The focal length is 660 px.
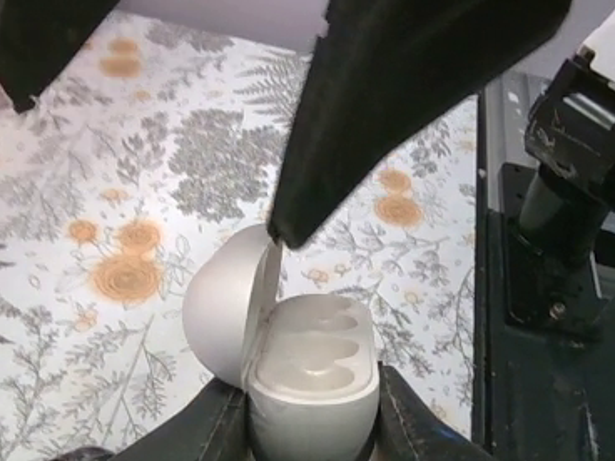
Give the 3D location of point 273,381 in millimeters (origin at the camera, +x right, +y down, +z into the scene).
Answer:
(-6, 26, 112)

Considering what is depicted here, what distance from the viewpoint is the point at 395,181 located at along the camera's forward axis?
22.23 inches

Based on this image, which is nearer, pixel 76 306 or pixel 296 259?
pixel 76 306

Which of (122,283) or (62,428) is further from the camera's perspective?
(122,283)

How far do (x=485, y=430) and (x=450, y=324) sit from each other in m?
0.08

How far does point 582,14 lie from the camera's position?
69.9cm

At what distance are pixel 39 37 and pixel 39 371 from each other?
0.26 m

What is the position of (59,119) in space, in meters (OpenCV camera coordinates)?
(-0.207, -0.092, 0.562)

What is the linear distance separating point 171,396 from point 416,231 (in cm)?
23.9

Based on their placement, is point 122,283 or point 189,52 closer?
point 122,283

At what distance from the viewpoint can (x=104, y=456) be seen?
12.22 inches

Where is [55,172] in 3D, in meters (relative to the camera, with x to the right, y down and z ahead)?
(-0.191, -0.043, 0.507)

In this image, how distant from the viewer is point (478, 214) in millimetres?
550

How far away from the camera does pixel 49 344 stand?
385mm

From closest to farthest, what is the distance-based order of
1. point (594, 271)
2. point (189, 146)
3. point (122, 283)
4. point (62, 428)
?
point (62, 428), point (122, 283), point (594, 271), point (189, 146)

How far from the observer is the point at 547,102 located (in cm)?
44.3

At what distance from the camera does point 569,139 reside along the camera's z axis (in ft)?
1.42

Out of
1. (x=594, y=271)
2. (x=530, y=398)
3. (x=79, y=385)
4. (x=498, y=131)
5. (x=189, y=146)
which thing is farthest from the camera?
(x=498, y=131)

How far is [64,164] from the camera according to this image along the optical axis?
1.697 feet

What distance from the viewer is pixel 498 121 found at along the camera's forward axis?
665mm

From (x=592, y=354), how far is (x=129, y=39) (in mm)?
526

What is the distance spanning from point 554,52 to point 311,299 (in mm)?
677
